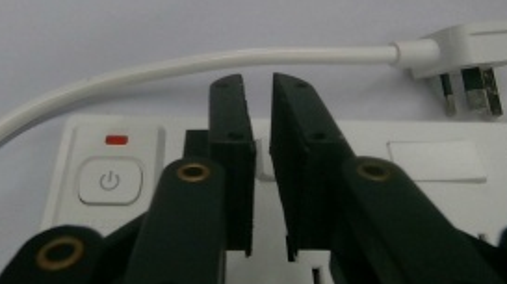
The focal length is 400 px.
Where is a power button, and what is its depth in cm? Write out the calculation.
Location: (110, 175)
Endpoints: (78, 181), (140, 181)
Size in pixels = 140 - 78 = 62 px
True size ≈ 1.8 cm
Distance = focal length · true size / size in pixels = 400 · 1.8 / 62 = 11.6 cm
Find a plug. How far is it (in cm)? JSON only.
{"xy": [485, 45], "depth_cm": 14.9}
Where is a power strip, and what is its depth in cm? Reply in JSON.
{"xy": [504, 173], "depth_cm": 12.8}
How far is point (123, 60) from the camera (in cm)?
17.9
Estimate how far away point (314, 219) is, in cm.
7.9
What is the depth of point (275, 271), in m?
0.108
